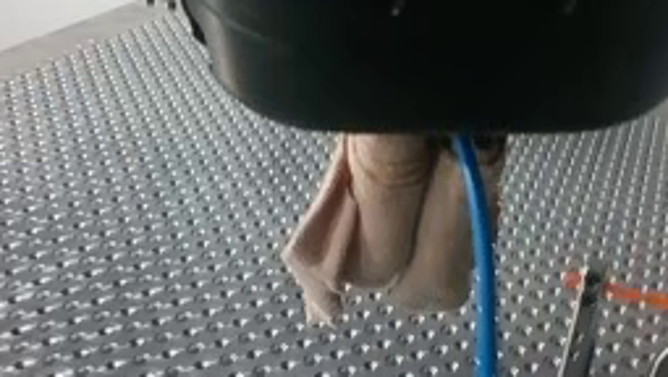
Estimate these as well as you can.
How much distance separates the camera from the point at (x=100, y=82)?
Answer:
About 74.4 cm
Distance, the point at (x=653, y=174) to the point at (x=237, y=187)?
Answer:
About 34.6 cm
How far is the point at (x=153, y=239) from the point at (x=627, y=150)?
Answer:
About 42.2 cm
